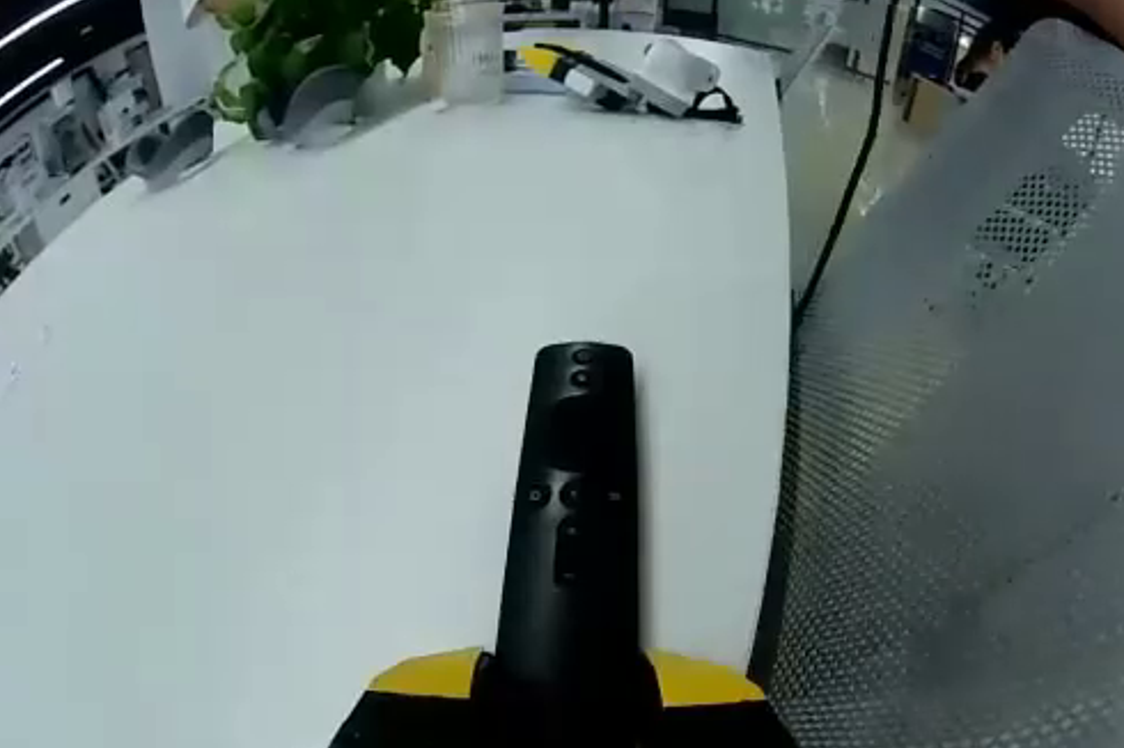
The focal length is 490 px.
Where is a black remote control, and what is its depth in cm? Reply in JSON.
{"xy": [560, 675], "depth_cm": 9.7}
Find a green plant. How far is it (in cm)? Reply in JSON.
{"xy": [276, 37], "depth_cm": 38.4}
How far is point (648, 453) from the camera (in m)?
0.166
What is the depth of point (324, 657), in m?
0.122
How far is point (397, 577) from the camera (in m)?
0.140
